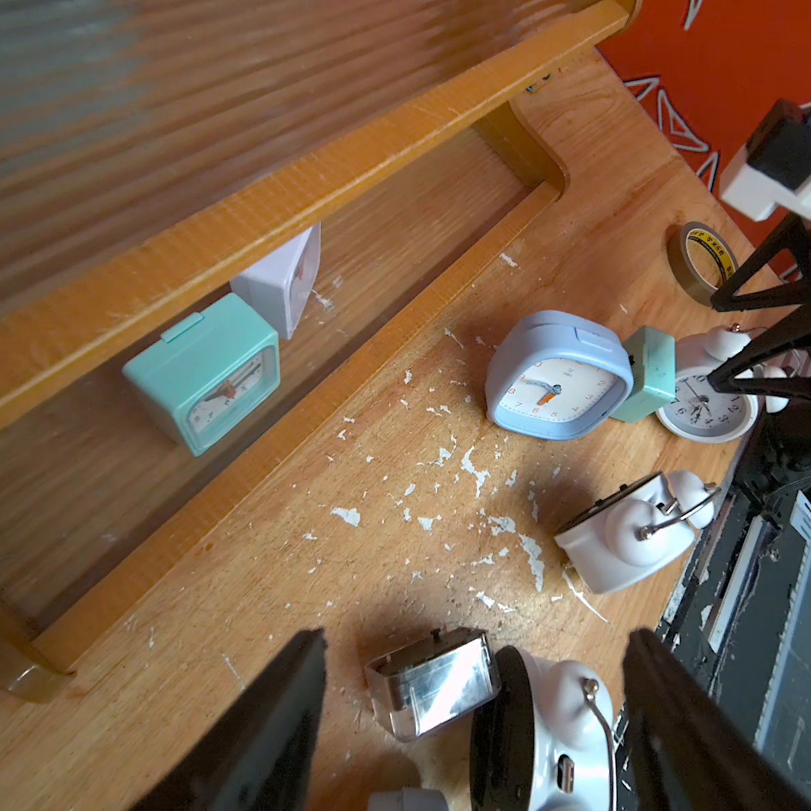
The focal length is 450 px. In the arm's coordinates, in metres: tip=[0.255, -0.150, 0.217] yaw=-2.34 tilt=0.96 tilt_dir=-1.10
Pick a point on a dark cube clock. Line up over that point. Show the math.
Dark cube clock: pixel (429, 684)
Where the gripper would land: (324, 622)
Error right in the image: about 0.045 m
Error up in the image: about -0.025 m
Image right, in the arm's axes = (cos(yaw), sin(yaw)) = (cos(-2.34), sin(-2.34)) = (-0.696, -0.718)
Image up, in the arm's axes = (-sin(yaw), cos(yaw)) = (0.718, -0.696)
Move = error right * image right + error up * image up = 0.045 * (-0.696, -0.718) + (-0.025) * (0.718, -0.696) = (-0.049, -0.015) m
Target = tip + move = (0.255, -0.150) + (-0.049, -0.015) = (0.206, -0.165) m
Length of the move = sqrt((-0.049)^2 + (-0.015)^2) = 0.051 m
Lined up before moving (within 0.02 m)? 0.051 >= 0.02, so no
